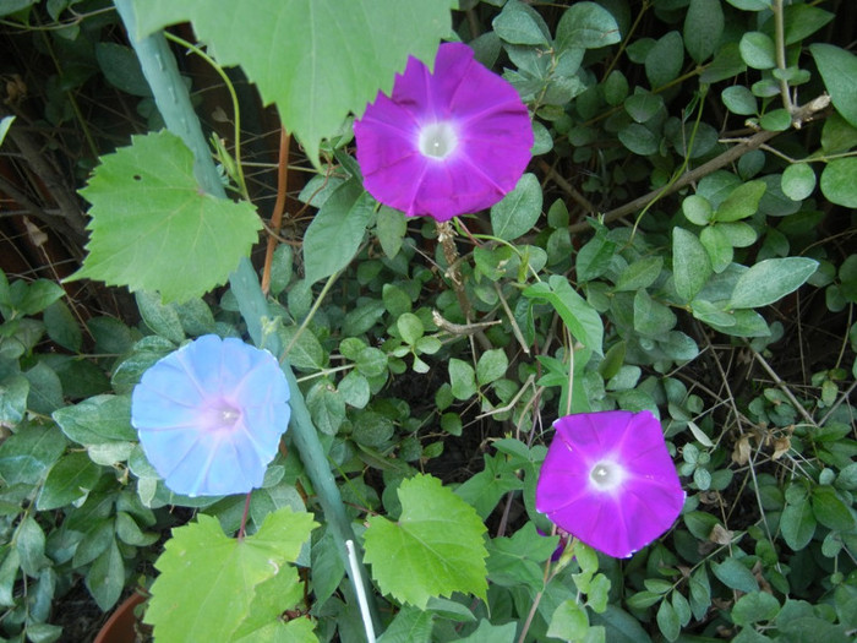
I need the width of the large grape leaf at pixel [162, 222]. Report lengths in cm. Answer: 7.5 cm.
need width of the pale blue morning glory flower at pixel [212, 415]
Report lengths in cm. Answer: 8.5 cm.
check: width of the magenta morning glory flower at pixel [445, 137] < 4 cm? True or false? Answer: False.
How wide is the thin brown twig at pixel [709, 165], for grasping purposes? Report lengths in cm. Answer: 0.6 cm.
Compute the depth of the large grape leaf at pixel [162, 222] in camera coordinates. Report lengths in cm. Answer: 39.3 cm.
